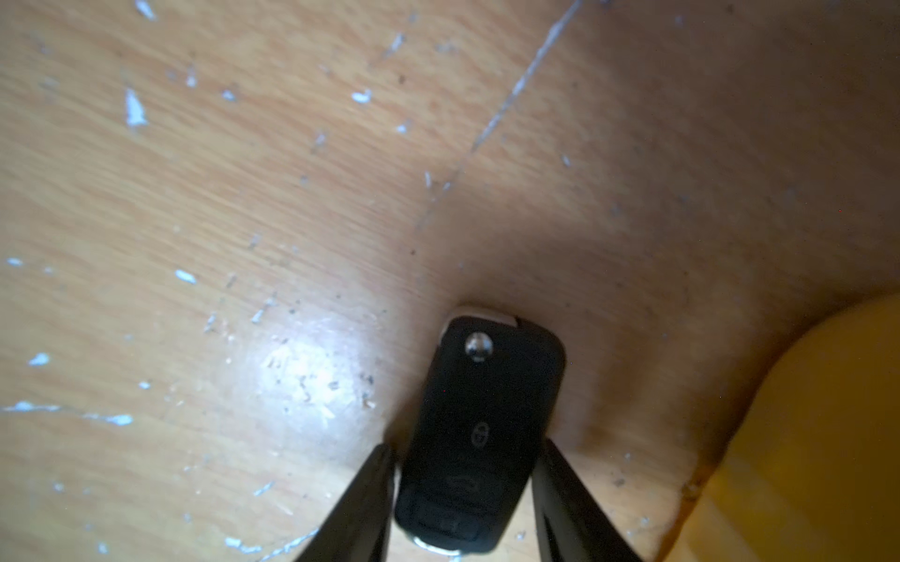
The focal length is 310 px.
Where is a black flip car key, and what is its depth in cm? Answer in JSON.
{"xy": [498, 364], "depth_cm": 7.8}
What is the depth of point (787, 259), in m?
0.087
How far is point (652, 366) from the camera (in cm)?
9.1
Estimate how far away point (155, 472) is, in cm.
9.2
